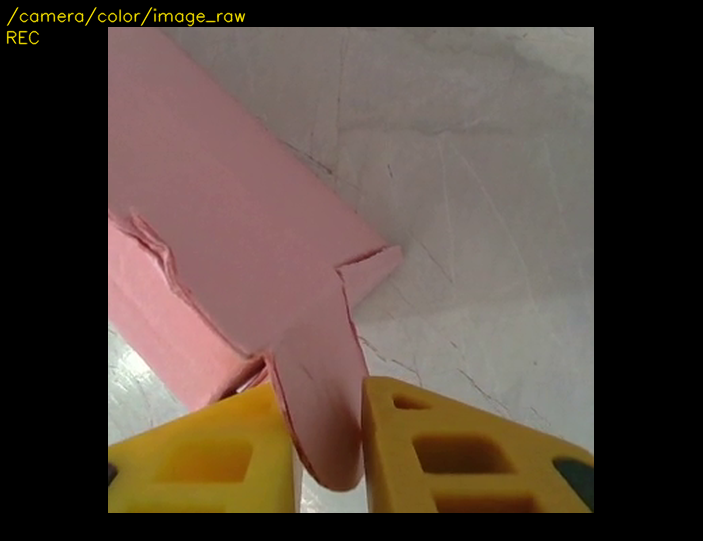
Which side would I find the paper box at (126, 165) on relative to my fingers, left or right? Left
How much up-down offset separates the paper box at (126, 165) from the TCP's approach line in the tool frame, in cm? 3.6 cm up
